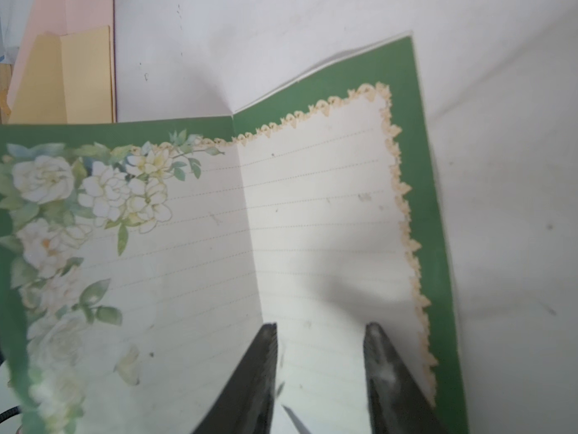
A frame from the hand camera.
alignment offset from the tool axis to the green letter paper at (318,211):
left: 0 cm, then up: 3 cm
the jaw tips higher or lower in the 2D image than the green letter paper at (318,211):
lower
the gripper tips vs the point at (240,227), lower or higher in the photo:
lower
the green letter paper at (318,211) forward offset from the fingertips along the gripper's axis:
3 cm
